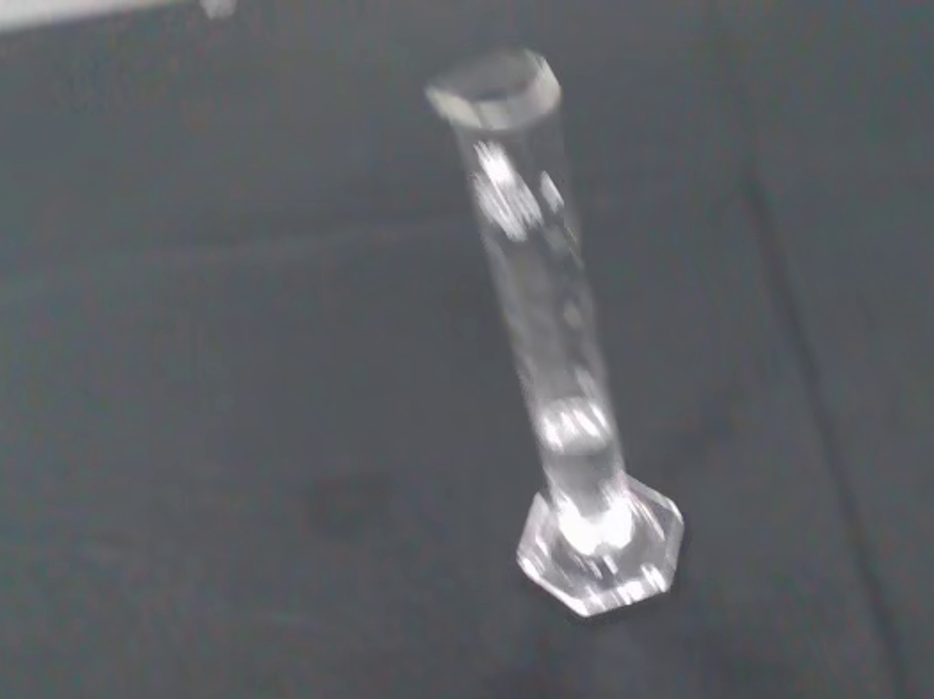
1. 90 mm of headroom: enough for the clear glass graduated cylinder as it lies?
No.
